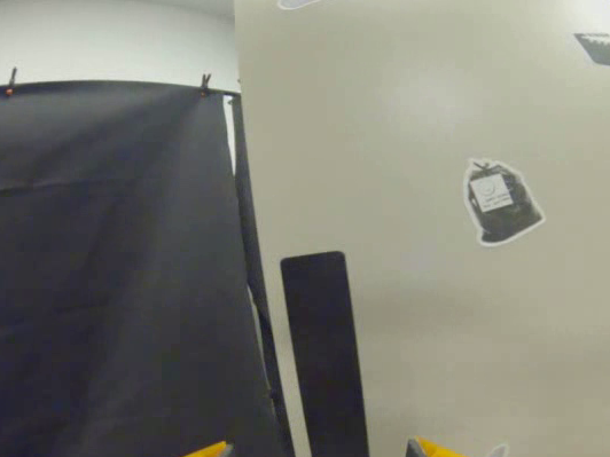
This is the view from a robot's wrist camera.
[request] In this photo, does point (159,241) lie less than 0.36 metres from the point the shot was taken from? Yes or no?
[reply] no
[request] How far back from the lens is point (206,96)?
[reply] Point (206,96) sits 0.878 metres from the camera.
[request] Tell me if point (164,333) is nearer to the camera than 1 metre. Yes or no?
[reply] yes
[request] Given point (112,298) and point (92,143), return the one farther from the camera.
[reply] Out of point (112,298) and point (92,143), the one further from the camera is point (92,143).
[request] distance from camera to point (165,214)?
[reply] The camera is separated from point (165,214) by 0.740 metres.
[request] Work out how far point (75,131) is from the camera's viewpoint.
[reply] The image puts point (75,131) at a depth of 0.835 metres.
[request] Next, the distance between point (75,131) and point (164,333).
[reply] Measured in 3D, the distance from point (75,131) to point (164,333) is 0.679 metres.
